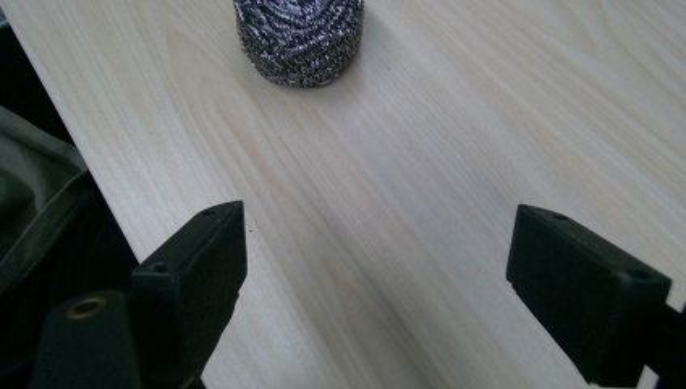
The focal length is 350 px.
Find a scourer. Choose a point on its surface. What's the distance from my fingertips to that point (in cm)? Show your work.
Where the fingertips would meet: at (370, 214), depth ≈ 11.2 cm
Scourer: at (298, 38), depth ≈ 14.6 cm
Forward = object depth − fingertip depth = 14.6 − 11.2 = 3.4 cm
Right of the fingertips ≈ -2.7 cm
Down from the fingertips ≈ -7.1 cm
Total distance = √(forward² + right² + down²) = √(3.4² + (-2.7)² + (-7.1)²) = 8.3 cm
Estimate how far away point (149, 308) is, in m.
0.063
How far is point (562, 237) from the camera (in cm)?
7.7
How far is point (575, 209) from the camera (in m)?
0.158
